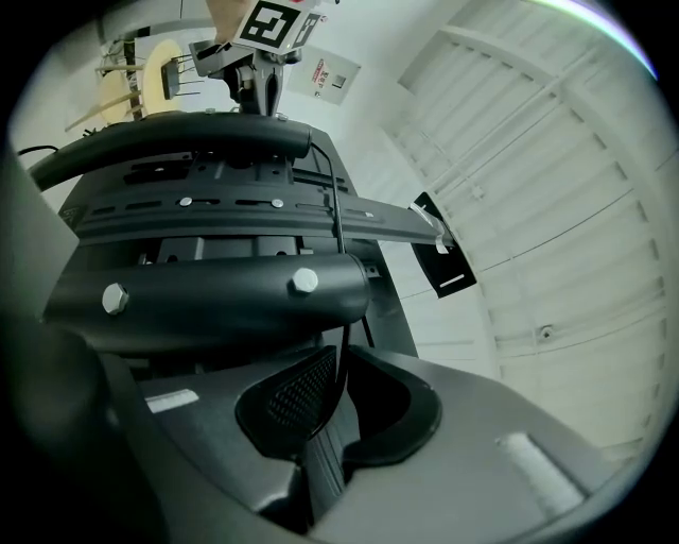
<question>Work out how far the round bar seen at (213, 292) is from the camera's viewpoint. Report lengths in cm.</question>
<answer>6.1 centimetres</answer>
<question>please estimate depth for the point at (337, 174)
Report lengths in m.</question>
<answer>0.403 metres</answer>
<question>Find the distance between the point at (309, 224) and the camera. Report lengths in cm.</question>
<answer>15.3 centimetres</answer>
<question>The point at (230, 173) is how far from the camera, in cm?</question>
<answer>14.4 centimetres</answer>
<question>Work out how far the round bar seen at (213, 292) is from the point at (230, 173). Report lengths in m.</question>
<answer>0.161 metres</answer>
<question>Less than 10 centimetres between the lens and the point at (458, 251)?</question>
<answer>no</answer>
